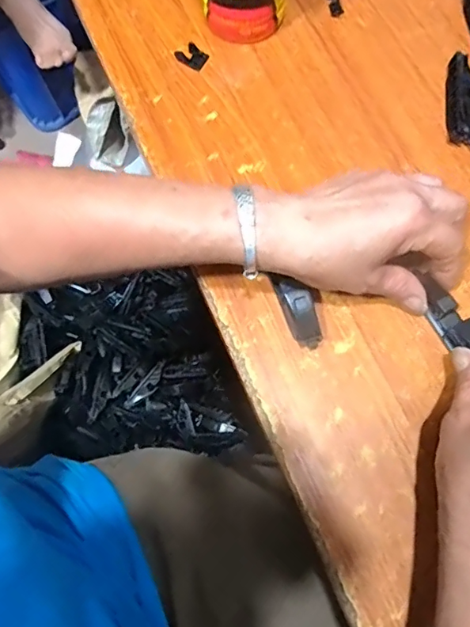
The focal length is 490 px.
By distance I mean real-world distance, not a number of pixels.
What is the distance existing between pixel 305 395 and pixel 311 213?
0.12 m

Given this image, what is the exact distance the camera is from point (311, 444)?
0.32m

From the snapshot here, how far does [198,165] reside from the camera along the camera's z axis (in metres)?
0.39

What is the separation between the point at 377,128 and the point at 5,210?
11.37 inches

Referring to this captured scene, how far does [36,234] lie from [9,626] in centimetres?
19.7

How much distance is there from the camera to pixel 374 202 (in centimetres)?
28.7

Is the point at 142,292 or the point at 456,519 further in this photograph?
the point at 142,292

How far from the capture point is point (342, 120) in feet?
1.31

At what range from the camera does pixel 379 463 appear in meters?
0.32

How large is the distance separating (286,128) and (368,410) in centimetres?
23.4

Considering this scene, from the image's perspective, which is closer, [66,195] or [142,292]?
[66,195]

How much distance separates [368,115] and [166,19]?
0.20 metres

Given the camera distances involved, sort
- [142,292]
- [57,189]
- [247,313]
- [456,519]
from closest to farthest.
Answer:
[456,519]
[57,189]
[247,313]
[142,292]

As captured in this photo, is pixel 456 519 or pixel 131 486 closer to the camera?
pixel 456 519

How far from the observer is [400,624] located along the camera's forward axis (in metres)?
0.29

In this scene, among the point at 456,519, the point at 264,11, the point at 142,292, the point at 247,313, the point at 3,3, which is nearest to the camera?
the point at 456,519

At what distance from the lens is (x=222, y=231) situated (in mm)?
284

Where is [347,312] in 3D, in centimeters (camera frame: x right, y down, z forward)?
(8.0, -0.1, 34.7)

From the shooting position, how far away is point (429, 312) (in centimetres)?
33.8

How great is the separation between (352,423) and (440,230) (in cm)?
13.5

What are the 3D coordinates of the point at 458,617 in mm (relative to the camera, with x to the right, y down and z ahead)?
(108, 146, 234)

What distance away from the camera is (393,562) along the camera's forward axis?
29.5 centimetres

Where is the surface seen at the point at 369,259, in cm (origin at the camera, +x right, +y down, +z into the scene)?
(8.0, -3.2, 28.9)
